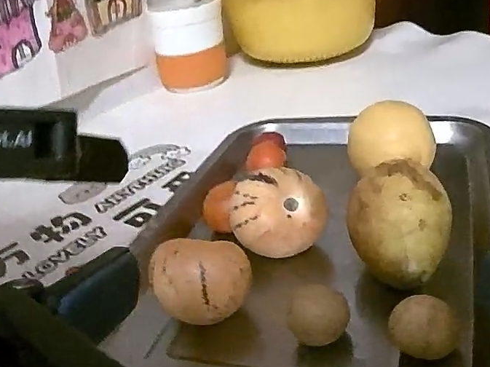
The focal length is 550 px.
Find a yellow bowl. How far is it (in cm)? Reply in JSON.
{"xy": [319, 21], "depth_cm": 58.2}
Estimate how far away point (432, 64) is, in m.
0.589
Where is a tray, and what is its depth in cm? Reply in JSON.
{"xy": [242, 357], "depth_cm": 22.3}
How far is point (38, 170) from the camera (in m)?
0.151
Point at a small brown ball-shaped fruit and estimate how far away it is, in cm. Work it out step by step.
Position in the image: (319, 311)
Edges: (287, 315), (349, 315)
Span in the image = 349 - 287 = 62 px
True span ≈ 2.6 cm
Depth = focal length × true span / span in the image = 550 × 2.6 / 62 = 23.1 cm
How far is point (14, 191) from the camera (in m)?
0.394
